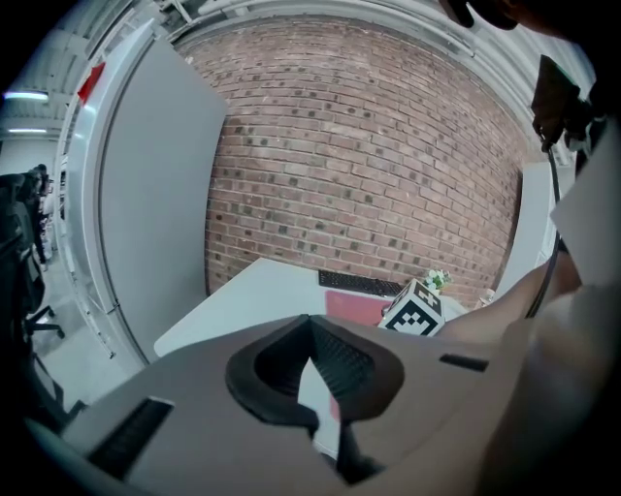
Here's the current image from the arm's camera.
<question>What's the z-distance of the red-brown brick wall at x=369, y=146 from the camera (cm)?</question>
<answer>The depth is 57.9 cm.</answer>
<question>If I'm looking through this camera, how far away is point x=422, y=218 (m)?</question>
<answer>The depth is 0.641 m.</answer>
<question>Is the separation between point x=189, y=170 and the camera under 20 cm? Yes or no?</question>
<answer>no</answer>
